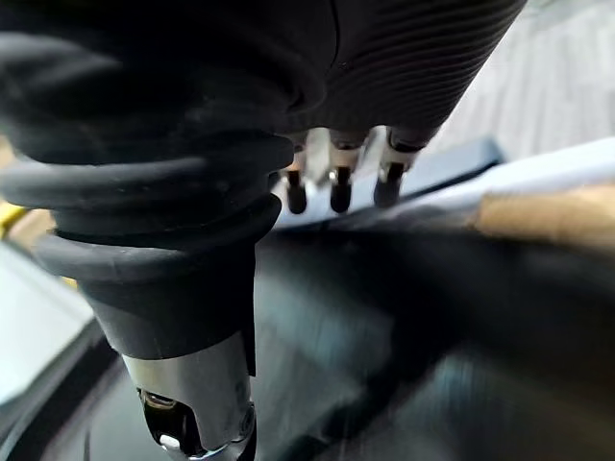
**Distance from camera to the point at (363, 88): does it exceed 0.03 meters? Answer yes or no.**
Yes

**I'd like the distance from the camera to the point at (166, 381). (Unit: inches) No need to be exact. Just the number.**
3

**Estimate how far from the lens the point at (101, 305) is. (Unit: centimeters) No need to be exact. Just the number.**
7

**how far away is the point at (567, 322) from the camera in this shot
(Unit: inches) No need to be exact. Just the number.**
3

